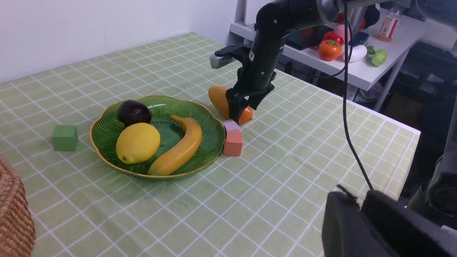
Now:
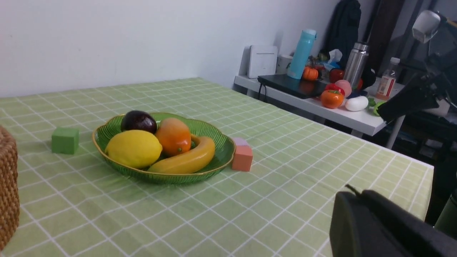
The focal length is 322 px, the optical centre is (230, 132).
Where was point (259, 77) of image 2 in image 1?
[255, 25]
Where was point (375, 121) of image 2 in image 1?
[372, 74]
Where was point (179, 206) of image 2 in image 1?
[175, 203]
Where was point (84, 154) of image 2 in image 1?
[84, 149]
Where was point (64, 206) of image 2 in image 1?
[72, 213]
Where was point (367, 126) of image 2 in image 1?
[362, 81]
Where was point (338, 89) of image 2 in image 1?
[337, 38]
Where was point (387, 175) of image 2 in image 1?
[372, 148]
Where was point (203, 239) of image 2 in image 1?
[196, 238]
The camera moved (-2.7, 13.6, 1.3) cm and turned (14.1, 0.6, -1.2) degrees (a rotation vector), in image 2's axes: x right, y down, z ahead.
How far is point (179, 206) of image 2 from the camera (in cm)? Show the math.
In image 1: (175, 203)
Lens distortion: small
Corrected for the turn = (175, 203) rotated by (-14.1, -0.6, 1.2) degrees = (164, 292)
Shift in y = 292 - 206 = 86 px
Pixels from centre = 292 - 132 = 160 px
Depth = (focal length * move down - pixels from centre * move ahead) / shift = (322 * 13.6 - 160 * 1.3) / 86 = (4379.2 - 208) / 86 = 4171.2 / 86 = 48.5 cm
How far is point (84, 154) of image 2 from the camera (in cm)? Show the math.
In image 1: (84, 149)
Lens distortion: small
Corrected for the turn = (84, 149) rotated by (-14.1, -0.6, 1.2) degrees = (72, 228)
Shift in y = 228 - 154 = 74 px
Pixels from centre = 228 - 132 = 96 px
Depth = (focal length * move down - pixels from centre * move ahead) / shift = (322 * 13.6 - 96 * 1.3) / 74 = (4379.2 - 124.8) / 74 = 4254.4 / 74 = 57.5 cm
